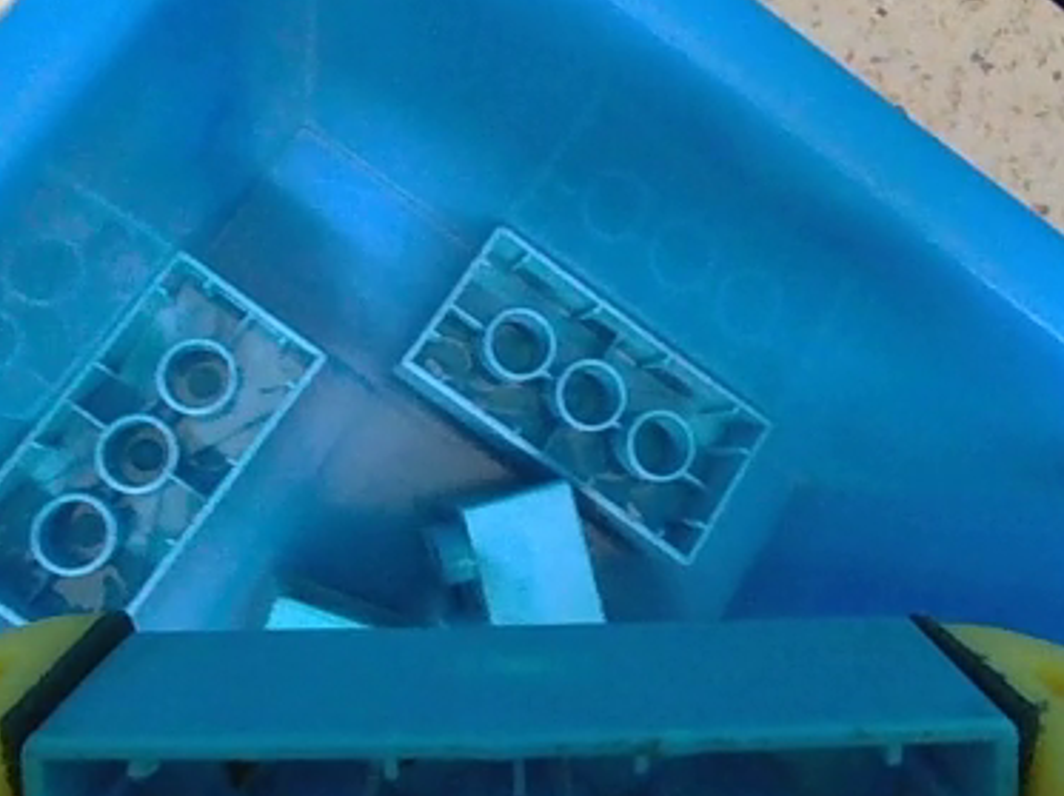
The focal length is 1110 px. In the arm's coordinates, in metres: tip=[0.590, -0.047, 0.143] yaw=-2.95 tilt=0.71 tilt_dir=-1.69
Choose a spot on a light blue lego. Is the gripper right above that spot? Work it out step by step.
Light blue lego: at (512, 697)
Where the gripper would land: (519, 680)
Offset right in the image: about -0.006 m
Offset up in the image: about 0.002 m
Image right, in the arm's axes = (cos(yaw), sin(yaw)) = (cos(-2.95), sin(-2.95)) = (-0.982, -0.190)
Image up, in the arm's axes = (-sin(yaw), cos(yaw)) = (0.190, -0.982)
Move = offset right * image right + offset up * image up = -0.006 * (-0.982, -0.190) + 0.002 * (0.190, -0.982) = (0.006, -0.001) m
Target = tip + move = (0.590, -0.047) + (0.006, -0.001) = (0.596, -0.048) m
Distance to move = sqrt(0.006^2 + (-0.001)^2) = 0.006 m
Lined up (within 0.02 m)? 0.006 < 0.02, so yes
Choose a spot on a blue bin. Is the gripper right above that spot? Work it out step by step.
Blue bin: at (734, 75)
Where the gripper would land: (519, 680)
Offset right in the image: about 0.028 m
Offset up in the image: about 0.061 m
Image right, in the arm's axes = (cos(yaw), sin(yaw)) = (cos(-2.95), sin(-2.95)) = (-0.982, -0.190)
Image up, in the arm's axes = (-sin(yaw), cos(yaw)) = (0.190, -0.982)
Move = offset right * image right + offset up * image up = 0.028 * (-0.982, -0.190) + 0.061 * (0.190, -0.982) = (-0.016, -0.065) m
Target = tip + move = (0.590, -0.047) + (-0.016, -0.065) = (0.574, -0.112) m
Distance to move = sqrt((-0.016)^2 + (-0.065)^2) = 0.067 m
Lined up (within 0.02 m)? 0.067 >= 0.02, so no
